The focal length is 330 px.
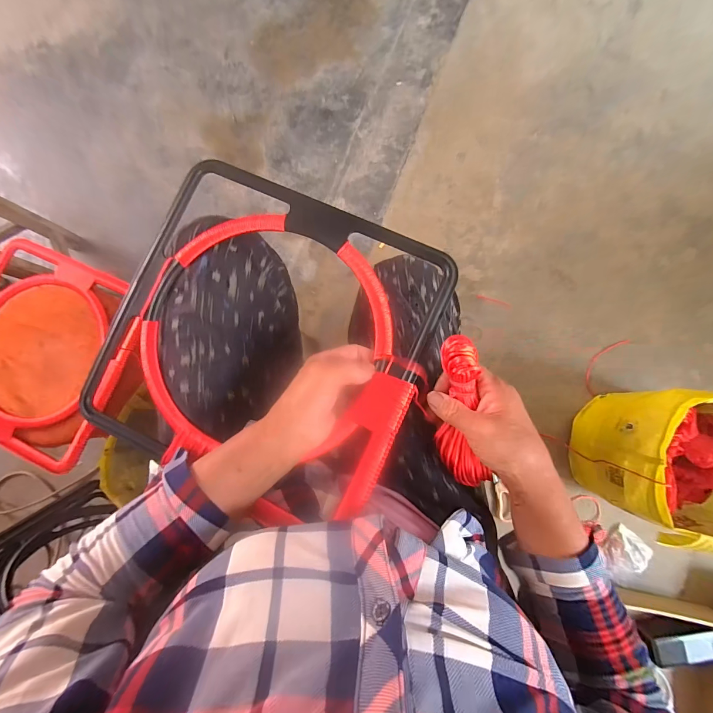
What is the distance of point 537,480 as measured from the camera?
11.43 inches

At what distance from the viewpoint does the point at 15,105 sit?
947 mm

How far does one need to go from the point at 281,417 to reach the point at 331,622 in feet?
0.500

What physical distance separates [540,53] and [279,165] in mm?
710

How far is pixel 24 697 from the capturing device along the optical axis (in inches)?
7.09

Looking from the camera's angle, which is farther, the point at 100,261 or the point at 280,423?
the point at 100,261

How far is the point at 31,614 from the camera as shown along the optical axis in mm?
233

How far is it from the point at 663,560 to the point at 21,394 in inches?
50.26

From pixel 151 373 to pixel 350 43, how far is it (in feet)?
3.505

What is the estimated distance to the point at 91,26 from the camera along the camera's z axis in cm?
95.9

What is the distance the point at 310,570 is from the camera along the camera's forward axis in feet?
0.781

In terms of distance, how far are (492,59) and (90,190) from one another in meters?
1.128

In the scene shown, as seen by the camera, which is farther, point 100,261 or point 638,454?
point 100,261

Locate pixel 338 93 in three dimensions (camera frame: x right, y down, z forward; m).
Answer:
(-0.049, -0.724, 0.903)

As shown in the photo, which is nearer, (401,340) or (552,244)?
(401,340)

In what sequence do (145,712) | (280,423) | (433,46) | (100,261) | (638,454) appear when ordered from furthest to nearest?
(100,261)
(433,46)
(638,454)
(280,423)
(145,712)

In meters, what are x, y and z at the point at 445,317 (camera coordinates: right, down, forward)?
(0.115, -0.050, 0.423)

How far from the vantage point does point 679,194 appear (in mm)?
759

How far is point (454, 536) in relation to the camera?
29.9 centimetres

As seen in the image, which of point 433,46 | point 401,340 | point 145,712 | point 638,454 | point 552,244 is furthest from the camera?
point 433,46

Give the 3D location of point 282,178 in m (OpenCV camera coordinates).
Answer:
(-0.196, -0.475, 0.873)

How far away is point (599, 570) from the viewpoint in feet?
0.949

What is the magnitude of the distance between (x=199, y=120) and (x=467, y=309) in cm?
87.4
